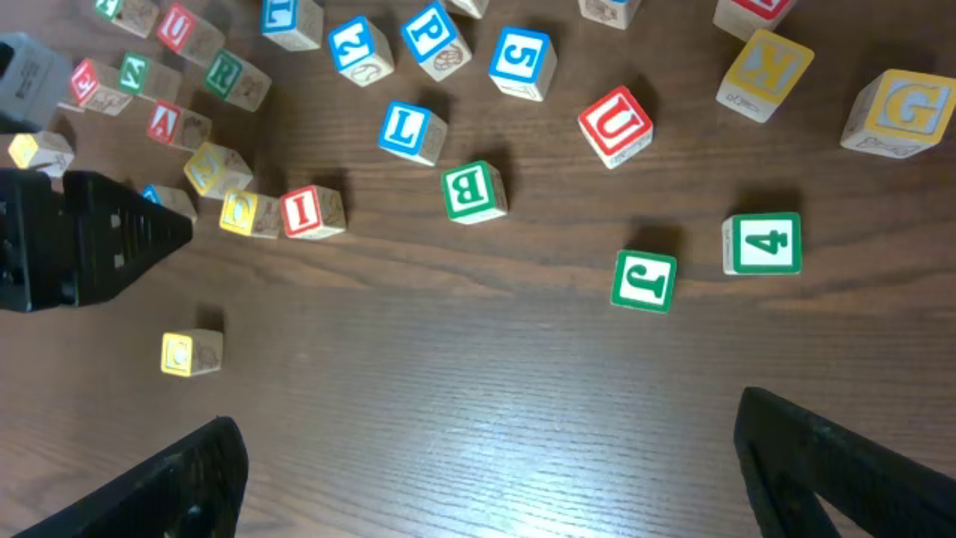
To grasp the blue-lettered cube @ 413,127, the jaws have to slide left.
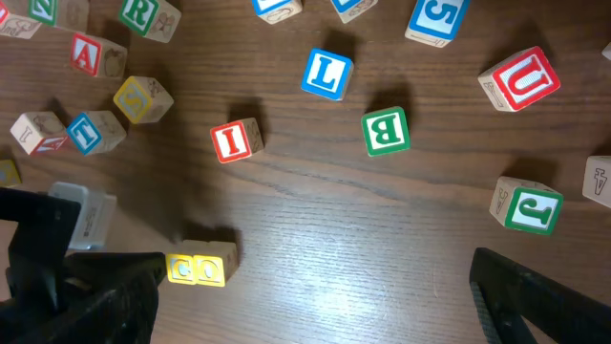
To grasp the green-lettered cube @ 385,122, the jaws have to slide right.
